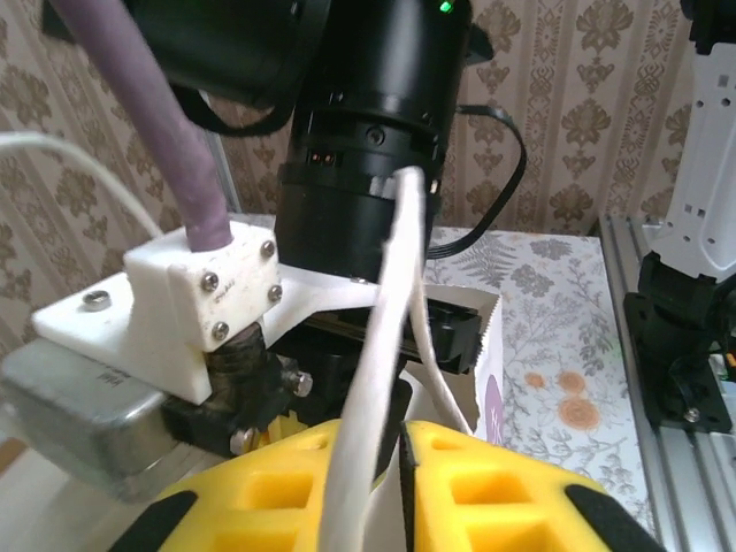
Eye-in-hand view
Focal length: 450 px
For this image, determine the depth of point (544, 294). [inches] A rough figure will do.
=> 24 in
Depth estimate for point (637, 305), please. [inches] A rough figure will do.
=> 22 in
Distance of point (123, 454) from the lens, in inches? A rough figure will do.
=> 3 in
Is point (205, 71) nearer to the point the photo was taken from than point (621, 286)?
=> yes
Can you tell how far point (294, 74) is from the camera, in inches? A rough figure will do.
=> 5 in
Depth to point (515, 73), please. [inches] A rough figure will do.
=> 26 in
